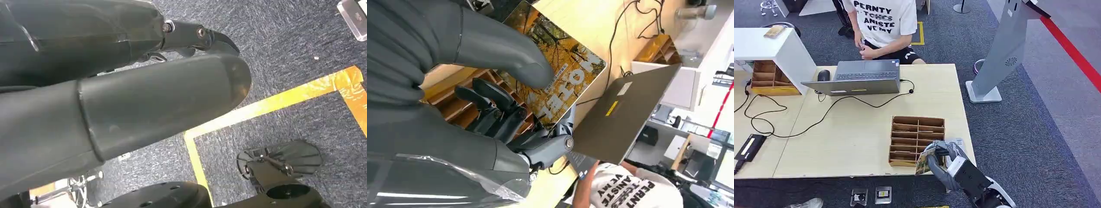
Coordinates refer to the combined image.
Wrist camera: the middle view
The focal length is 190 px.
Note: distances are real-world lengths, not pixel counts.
Pixel 618,36 lies at a distance from pixel 558,189 of about 21.9 inches.
Measured from the camera, pixel 579,17 is 18.2 inches away.
The camera sees pixel 558,189 at a depth of 25.9 inches.
From the viewpoint of this photo, pixel 618,36 is 23.4 inches away.
Seen from the camera, pixel 610,9 lies at a depth of 20.9 inches.
Pixel 639,106 sits 18.7 inches from the camera.
Seen from the camera, of pixel 584,102 and pixel 690,171 the further one is pixel 690,171.
